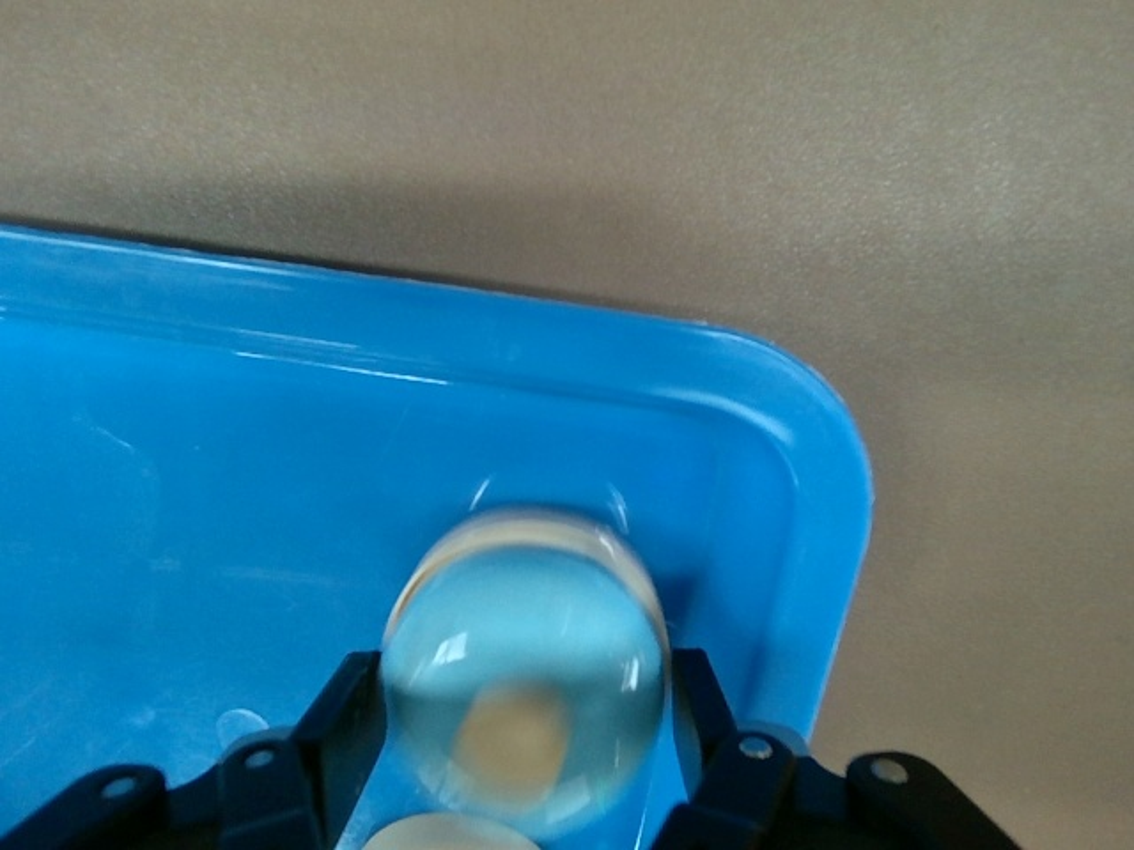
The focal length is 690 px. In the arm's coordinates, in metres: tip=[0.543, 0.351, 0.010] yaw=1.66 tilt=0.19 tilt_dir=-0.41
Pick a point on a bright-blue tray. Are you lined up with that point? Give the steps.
Bright-blue tray: at (241, 441)
Going straight down, the gripper lands at: (525, 677)
Gap right in the picture ≈ -0.069 m
Gap up in the picture ≈ 0.055 m
Picture right, in the arm's axes = (cos(yaw), sin(yaw)) = (cos(1.66), sin(1.66)) = (-0.089, 0.996)
Picture up, in the arm's axes = (-sin(yaw), cos(yaw)) = (-0.996, -0.089)
Move = gap right · picture right + gap up · picture up = -0.069 · (-0.089, 0.996) + 0.055 · (-0.996, -0.089) = (-0.049, -0.074) m
New position = tip + move = (0.543, 0.351) + (-0.049, -0.074) = (0.494, 0.277) m
Distance to move = √((-0.049)² + (-0.074)²) = 0.089 m
Lined up (within 0.02 m)? 0.089 ≥ 0.02, so no
